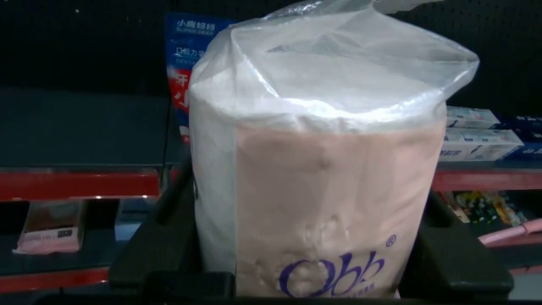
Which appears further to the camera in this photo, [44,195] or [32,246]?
[32,246]

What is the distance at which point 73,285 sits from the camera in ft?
2.247

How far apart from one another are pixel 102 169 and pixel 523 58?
0.991m

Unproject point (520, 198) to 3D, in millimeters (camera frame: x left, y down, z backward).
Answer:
(-983, 178, -1075)

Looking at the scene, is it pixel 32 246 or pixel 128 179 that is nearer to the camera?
pixel 128 179

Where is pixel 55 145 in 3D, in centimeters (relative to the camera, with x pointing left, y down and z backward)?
(27.7, -1.0, -37.0)

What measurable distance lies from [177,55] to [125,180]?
7.31 inches

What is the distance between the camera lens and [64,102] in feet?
1.375

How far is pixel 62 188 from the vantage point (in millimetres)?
357

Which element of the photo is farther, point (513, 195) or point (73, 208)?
point (513, 195)

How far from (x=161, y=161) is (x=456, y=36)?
0.694 m

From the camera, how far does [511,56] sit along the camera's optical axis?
71.3cm

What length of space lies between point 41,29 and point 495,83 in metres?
1.025

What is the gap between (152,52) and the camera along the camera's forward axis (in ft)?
1.710

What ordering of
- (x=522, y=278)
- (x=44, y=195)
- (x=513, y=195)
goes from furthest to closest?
1. (x=522, y=278)
2. (x=513, y=195)
3. (x=44, y=195)

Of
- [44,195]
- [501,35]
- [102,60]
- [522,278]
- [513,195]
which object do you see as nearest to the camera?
[44,195]

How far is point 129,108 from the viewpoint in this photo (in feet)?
1.441

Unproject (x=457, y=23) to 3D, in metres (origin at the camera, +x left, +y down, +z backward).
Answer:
(-0.428, -0.290, -0.621)

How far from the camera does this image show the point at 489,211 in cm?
101.3

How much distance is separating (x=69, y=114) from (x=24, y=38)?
18.9 centimetres

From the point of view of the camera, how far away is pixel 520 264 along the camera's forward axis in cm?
115.8

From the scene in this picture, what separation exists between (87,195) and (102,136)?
0.270 feet

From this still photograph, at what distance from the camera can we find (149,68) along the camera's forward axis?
502 millimetres
